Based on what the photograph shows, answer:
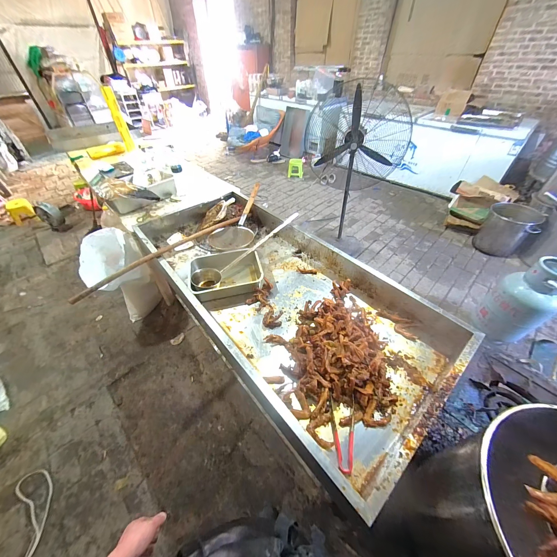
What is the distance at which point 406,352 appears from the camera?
104.2 cm

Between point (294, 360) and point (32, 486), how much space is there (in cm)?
153.1

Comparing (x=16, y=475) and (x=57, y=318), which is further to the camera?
(x=57, y=318)

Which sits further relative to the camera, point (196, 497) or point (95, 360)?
point (95, 360)

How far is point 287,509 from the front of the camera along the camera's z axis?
3.772ft

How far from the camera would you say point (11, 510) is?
115.4 cm

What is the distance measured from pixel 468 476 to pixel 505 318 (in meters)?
1.458

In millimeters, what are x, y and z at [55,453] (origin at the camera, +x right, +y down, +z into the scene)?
(-1236, 973, 1313)

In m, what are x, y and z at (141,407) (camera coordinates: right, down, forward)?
(-0.882, 0.828, 1.518)

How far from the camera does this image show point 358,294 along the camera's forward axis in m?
1.314

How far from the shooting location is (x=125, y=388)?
5.292 ft

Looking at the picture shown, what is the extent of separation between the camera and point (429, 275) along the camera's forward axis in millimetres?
2343

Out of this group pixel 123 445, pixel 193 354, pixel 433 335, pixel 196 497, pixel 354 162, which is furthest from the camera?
pixel 354 162

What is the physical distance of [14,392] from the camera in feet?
5.348

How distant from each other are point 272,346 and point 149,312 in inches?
59.12

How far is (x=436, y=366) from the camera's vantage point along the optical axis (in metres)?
1.001

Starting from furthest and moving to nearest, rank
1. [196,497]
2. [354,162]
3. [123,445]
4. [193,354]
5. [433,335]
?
[354,162] > [193,354] > [123,445] > [196,497] > [433,335]

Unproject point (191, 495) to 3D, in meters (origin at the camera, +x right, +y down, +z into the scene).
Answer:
(-0.442, 1.099, 1.200)

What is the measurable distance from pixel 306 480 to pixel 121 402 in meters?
1.232

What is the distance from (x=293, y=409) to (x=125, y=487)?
1.085 metres

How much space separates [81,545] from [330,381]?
1361mm

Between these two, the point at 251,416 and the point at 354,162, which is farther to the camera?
the point at 354,162

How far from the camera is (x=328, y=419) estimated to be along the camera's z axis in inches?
33.68
